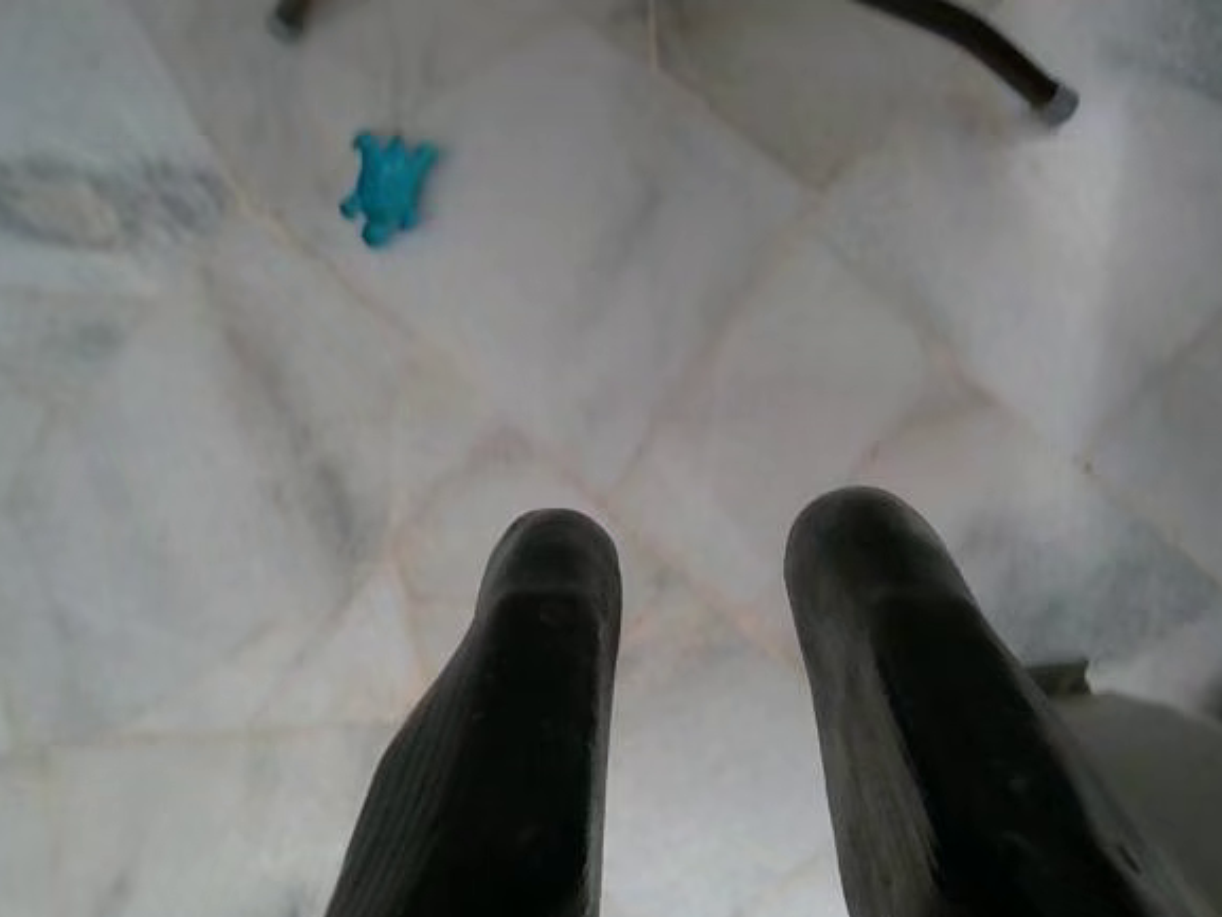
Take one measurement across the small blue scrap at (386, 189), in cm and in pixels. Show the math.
Real span: about 9.0 cm
Opposite edges: (374, 247), (399, 136)
Apparent span = sqrt((399 - 374)^2 + (247 - 136)^2) = 114 px
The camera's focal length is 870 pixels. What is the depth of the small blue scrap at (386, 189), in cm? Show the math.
Distance from the camera = focal length * real span / apparent span = 870 * 9.0 / 114 = 68.7 cm
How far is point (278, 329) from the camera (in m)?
0.71
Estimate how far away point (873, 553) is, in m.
0.09
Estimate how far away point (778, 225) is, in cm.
65.3
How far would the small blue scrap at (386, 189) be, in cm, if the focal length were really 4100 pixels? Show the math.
Distance from the camera = focal length * real span / apparent span = 4100 * 9.0 / 114 = 323.7 cm
